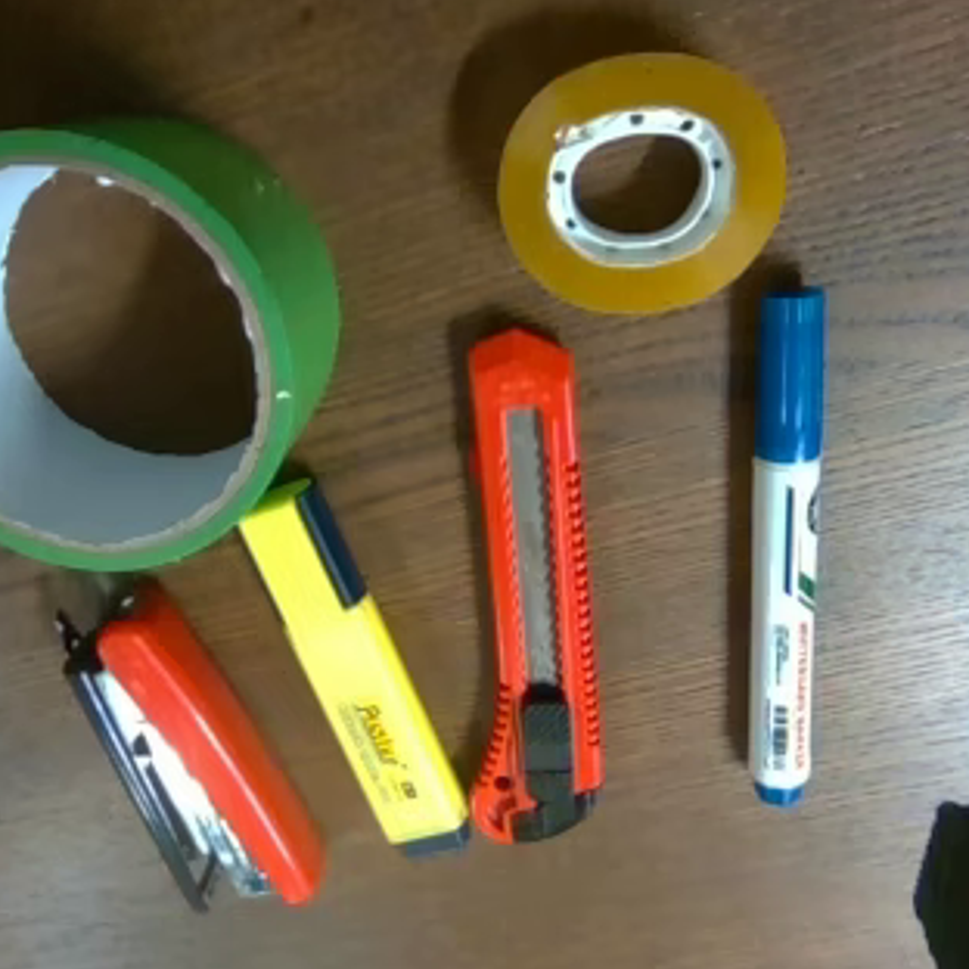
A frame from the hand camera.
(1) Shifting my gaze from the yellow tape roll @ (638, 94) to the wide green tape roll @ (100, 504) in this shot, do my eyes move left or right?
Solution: Left.
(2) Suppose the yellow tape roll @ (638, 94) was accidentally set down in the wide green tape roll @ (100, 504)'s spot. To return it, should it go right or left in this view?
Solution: Right.
